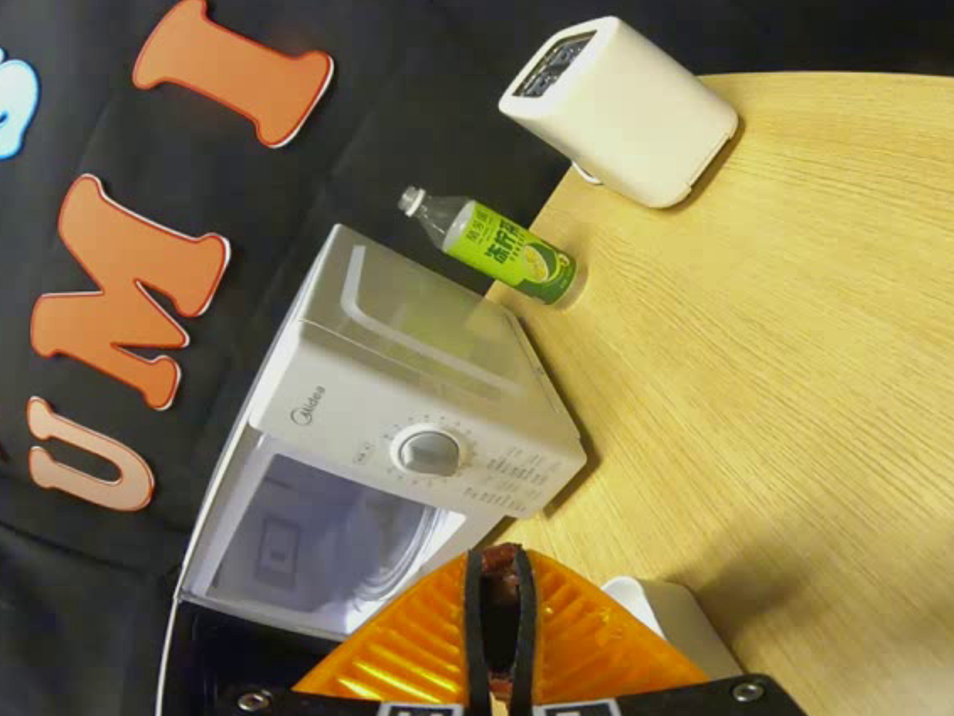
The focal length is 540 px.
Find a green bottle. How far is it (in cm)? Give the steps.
Location: (501, 246)
Opposite edges: (403, 195), (571, 289)
Size in the image = √((571 - 403)² + (289 - 195)²) = 193 px
True size ≈ 20.0 cm
Distance = focal length × true size / size in the image = 540 × 20.0 / 193 = 56.0 cm
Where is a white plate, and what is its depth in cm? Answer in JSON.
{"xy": [673, 615], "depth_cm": 21.7}
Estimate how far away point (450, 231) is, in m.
0.503
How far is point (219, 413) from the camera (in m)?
0.862
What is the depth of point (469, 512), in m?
0.399
